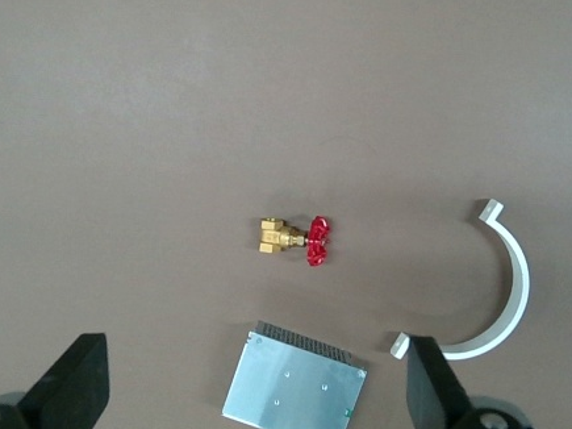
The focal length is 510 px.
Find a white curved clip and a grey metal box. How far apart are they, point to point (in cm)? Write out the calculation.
White curved clip: at (505, 323), depth ≈ 54.1 cm
Grey metal box: at (295, 388), depth ≈ 53.4 cm
Offset in the image plane ≈ 23.4 cm
Depth offset = 54.1 − 53.4 = 0.7 cm
Total distance = √(offset in the image plane² + depth offset²) = √(23.4² + 0.7²) = 23.4 cm
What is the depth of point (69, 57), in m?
0.558
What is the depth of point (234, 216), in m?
0.563
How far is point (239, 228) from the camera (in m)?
0.564
